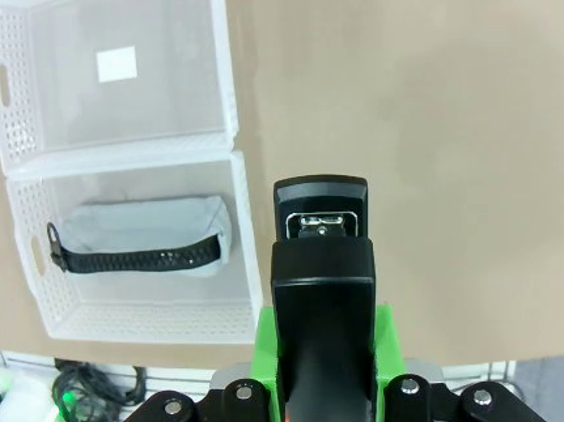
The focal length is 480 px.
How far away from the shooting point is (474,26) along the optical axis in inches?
17.54

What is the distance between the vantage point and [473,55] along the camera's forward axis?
455 mm

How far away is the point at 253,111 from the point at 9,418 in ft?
2.449

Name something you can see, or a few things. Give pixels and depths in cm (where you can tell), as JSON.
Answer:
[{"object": "pouch", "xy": [136, 246]}, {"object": "empty basket", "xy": [110, 12], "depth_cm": 49.0}, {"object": "stapler", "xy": [321, 298], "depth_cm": 11.2}]

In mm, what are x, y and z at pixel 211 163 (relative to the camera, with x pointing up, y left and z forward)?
(52, 79, 524)

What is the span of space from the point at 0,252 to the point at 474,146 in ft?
2.129

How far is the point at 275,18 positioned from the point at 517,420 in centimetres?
46.5

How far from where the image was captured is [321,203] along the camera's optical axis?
128 mm

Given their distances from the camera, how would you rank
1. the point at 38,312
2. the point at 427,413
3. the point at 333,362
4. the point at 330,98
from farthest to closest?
the point at 38,312 > the point at 330,98 > the point at 333,362 > the point at 427,413

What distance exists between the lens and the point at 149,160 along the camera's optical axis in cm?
47.4

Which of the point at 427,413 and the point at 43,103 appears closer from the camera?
the point at 427,413

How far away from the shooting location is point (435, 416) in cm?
9.4

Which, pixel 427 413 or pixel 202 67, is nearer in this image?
pixel 427 413

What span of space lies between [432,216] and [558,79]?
0.214 m

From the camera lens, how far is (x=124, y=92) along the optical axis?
1.695 ft

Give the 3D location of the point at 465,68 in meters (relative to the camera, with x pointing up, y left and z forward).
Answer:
(0.152, -0.192, 0.461)

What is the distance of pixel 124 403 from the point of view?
818 millimetres

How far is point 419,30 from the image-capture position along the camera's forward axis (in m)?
0.456
